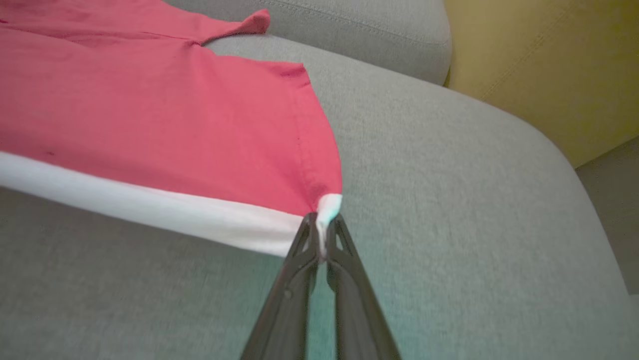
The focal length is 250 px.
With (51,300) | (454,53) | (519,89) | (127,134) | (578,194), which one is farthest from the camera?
(454,53)

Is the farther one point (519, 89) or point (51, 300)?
point (519, 89)

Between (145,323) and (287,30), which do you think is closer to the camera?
(145,323)

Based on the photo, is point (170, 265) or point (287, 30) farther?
point (287, 30)

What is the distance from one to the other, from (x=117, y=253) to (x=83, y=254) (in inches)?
0.58

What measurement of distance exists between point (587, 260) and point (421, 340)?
196 millimetres

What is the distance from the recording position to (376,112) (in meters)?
0.217

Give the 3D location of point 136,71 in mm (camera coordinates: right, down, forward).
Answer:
(-120, -84, 157)

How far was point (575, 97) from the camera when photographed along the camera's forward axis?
337 millimetres

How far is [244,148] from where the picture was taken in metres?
0.144

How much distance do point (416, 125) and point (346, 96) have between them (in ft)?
0.227

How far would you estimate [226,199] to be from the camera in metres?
0.123

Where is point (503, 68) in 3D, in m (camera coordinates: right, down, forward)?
(0.274, -0.196, 0.357)

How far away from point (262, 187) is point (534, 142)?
325 mm

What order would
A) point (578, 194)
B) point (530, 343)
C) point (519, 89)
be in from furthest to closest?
point (519, 89)
point (578, 194)
point (530, 343)

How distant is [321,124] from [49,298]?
0.532 ft

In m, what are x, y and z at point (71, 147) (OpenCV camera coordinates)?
(-0.124, -0.026, 0.119)

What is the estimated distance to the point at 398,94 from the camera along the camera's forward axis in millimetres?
244

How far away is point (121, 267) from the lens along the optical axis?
11.6 centimetres

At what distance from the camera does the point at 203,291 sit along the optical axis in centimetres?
12.0

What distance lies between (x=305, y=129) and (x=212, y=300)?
10.8 centimetres

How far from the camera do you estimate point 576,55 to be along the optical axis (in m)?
0.295

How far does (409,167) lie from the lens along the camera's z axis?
193 mm
